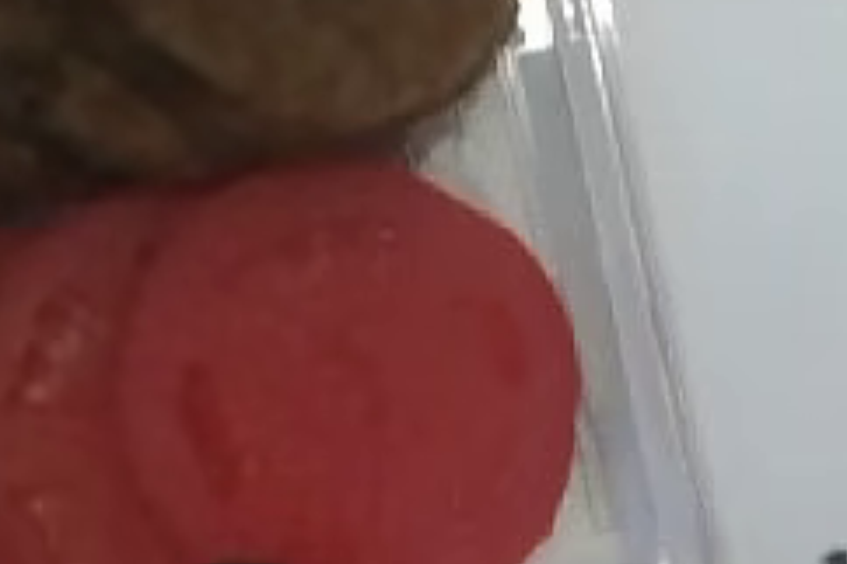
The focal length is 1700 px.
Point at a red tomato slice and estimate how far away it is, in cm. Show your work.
Position in the image: (348, 380)
Edges: (120, 395), (575, 395)
Span in the image = 575 - 120 = 455 px
Real span: about 8.0 cm
Depth = focal length * real span / span in the image = 1700 * 8.0 / 455 = 29.9 cm
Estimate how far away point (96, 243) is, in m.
0.274
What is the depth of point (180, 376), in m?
0.272
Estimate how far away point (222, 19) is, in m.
0.261
